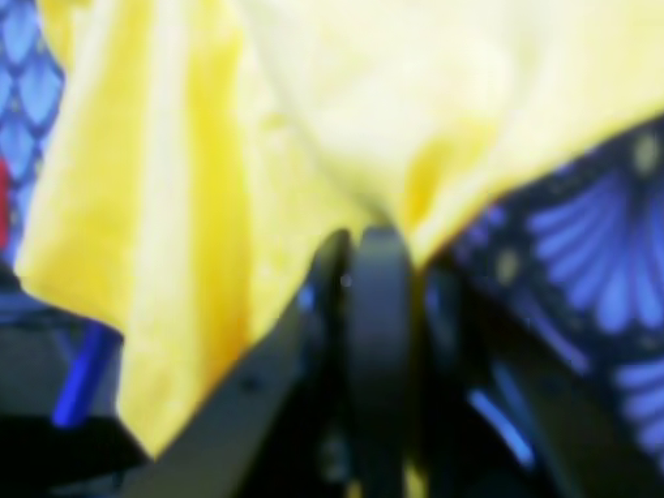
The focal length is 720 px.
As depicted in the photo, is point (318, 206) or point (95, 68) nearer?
point (318, 206)

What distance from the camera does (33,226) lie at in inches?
8.09

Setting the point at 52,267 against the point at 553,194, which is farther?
the point at 52,267

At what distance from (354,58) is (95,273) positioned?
0.11 meters

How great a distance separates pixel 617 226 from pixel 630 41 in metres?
0.03

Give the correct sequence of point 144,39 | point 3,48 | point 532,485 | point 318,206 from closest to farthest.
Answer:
point 532,485 → point 318,206 → point 144,39 → point 3,48

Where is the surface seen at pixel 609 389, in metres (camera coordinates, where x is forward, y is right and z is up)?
(0.101, 0.041, -0.021)

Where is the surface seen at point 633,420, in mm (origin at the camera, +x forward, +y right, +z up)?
(98, 44, -25)

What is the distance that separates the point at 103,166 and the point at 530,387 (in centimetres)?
14.8

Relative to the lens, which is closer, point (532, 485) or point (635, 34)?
point (532, 485)

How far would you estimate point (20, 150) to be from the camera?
0.862ft

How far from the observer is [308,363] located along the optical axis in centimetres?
8.9

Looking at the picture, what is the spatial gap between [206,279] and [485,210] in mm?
77

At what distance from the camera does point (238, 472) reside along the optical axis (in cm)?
7.0

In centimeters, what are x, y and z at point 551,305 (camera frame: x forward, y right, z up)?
(10.9, 3.4, -0.9)

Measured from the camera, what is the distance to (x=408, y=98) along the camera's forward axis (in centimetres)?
11.9

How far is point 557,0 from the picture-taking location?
0.10 m

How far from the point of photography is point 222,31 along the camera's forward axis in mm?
169

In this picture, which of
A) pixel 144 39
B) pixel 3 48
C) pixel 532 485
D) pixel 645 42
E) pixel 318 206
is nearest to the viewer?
pixel 532 485

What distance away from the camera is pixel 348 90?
0.418ft

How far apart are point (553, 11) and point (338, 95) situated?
0.04 m

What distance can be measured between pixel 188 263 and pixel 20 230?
0.404ft

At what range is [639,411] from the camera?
9.7 centimetres
